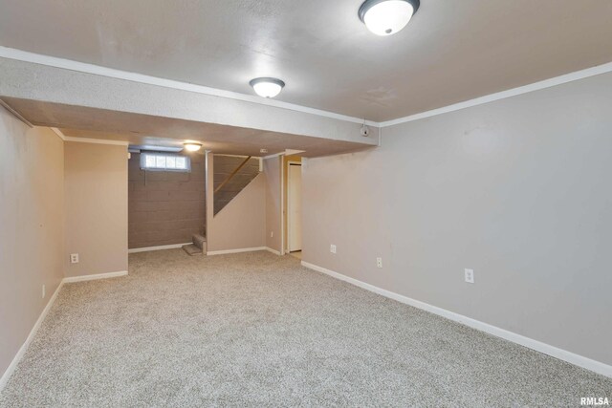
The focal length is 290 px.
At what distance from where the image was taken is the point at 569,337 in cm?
223

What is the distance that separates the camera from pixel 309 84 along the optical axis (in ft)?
7.84

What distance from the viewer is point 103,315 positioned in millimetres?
3059

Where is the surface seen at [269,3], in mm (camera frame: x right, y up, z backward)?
(-172, 936, -1365)

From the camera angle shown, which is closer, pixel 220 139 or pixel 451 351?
pixel 451 351

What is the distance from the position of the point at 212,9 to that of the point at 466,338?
307cm

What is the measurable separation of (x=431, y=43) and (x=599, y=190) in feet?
5.37

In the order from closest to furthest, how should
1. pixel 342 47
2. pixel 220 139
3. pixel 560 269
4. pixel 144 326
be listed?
pixel 342 47 < pixel 560 269 < pixel 144 326 < pixel 220 139

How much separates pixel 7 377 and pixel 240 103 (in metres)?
2.63

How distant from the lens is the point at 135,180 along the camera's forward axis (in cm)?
623

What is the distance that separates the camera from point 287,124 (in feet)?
9.57

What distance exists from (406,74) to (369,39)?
612 mm

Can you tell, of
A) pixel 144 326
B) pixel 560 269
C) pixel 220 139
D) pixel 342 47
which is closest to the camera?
pixel 342 47

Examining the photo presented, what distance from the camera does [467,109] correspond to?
282 centimetres

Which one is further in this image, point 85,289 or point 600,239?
point 85,289

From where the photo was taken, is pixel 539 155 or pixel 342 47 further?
pixel 539 155

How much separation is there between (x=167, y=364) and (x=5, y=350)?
3.45ft

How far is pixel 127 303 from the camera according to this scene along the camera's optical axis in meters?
3.40

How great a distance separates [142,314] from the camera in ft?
10.1

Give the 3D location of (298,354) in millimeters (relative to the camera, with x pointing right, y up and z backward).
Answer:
(-58, -1209, -2357)

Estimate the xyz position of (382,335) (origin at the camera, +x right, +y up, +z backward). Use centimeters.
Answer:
(70, -120, -266)

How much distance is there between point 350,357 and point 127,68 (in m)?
2.72

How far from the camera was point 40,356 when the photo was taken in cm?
229
